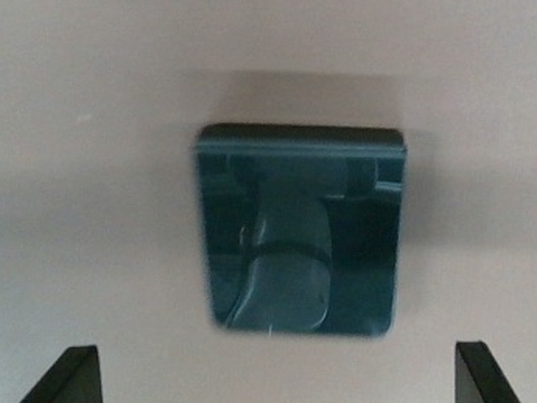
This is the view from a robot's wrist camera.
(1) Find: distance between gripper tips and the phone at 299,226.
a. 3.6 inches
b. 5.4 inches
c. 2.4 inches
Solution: c
